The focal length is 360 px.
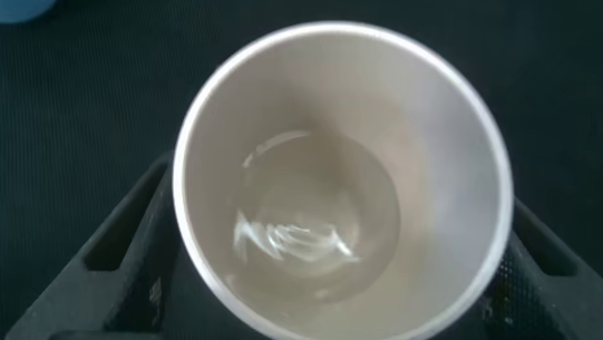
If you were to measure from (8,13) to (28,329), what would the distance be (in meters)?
0.205

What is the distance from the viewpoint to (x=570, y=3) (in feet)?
0.791

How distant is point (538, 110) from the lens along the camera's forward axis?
214mm

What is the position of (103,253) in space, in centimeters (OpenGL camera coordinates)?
(-4.4, -1.9, -7.8)

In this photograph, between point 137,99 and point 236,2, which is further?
point 236,2

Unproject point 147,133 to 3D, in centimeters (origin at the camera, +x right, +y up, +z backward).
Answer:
(-8.1, 1.9, -18.8)

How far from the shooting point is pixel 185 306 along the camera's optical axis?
0.165 metres

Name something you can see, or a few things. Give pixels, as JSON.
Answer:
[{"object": "cup", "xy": [426, 116]}, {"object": "little clear water", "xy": [299, 234]}]

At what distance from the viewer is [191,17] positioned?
0.211 meters

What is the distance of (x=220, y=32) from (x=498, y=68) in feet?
0.547

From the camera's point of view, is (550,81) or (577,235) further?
(550,81)

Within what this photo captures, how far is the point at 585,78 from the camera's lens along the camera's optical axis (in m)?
0.224

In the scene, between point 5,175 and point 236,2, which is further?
point 236,2

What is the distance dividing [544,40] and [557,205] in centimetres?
10.6

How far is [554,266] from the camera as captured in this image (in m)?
0.081

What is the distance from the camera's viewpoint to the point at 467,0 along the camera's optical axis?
0.766ft

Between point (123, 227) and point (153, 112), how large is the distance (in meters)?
0.122

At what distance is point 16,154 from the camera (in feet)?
0.582
